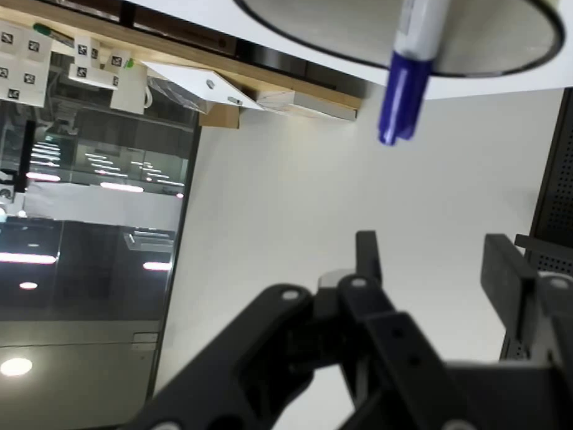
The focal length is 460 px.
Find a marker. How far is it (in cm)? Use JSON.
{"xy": [423, 36], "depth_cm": 14.2}
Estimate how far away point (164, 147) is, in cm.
270.8
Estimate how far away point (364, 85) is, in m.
1.299
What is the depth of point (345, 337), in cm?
11.8
